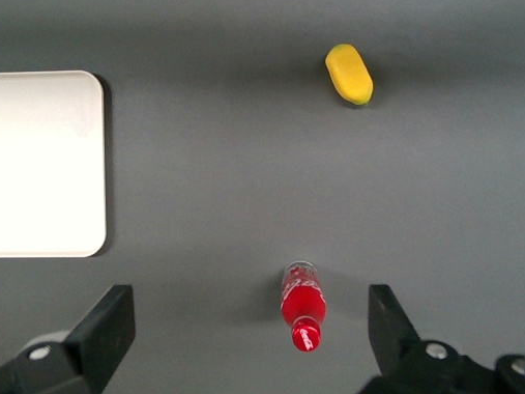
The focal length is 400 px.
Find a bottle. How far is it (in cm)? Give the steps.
Location: (302, 300)
Edges: (281, 306), (325, 306)
Apparent size = 325 - 281 = 44 px
Real size ~ 4.8 cm
Distance from the camera = focal length * real size / apparent size = 400 * 4.8 / 44 = 43.6 cm
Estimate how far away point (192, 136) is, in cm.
56.8
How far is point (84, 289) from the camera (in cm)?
57.4
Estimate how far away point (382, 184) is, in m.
0.560
